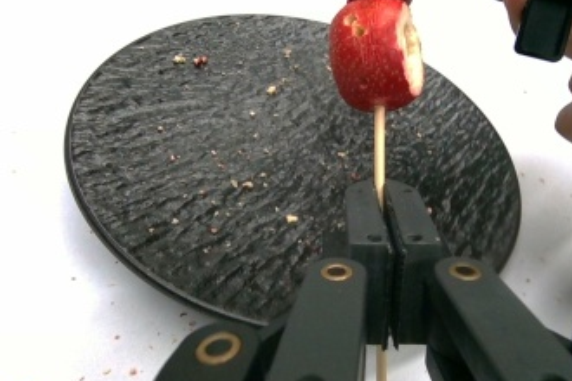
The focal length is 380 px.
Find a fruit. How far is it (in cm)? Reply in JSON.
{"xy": [377, 63], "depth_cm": 9.2}
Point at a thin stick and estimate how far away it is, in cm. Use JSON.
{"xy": [383, 376], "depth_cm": 8.8}
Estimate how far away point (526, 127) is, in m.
0.273
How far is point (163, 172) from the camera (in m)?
0.153
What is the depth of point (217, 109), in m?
0.189
